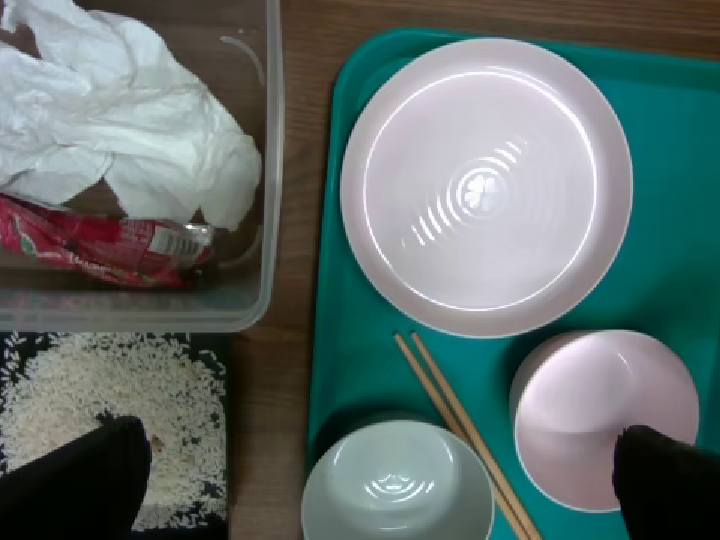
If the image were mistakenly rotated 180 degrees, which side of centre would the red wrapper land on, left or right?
right
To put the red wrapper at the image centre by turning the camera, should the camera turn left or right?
left
